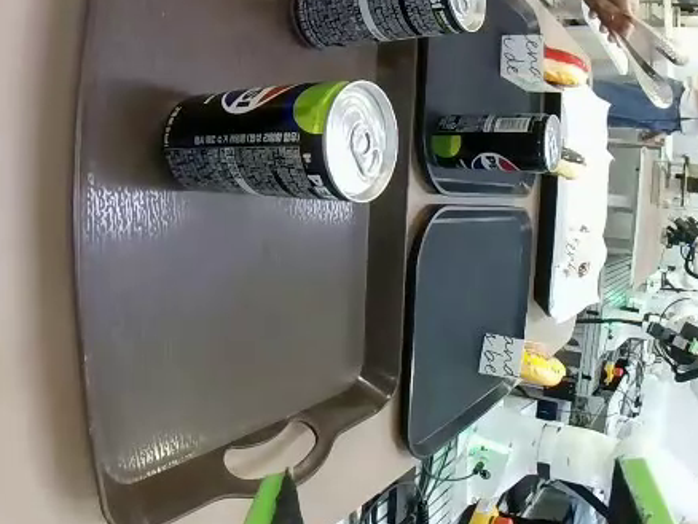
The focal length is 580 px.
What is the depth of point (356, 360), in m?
0.469
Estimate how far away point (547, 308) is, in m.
0.910
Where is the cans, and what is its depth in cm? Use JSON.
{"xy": [286, 144], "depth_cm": 22.4}
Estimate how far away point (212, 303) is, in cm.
32.7
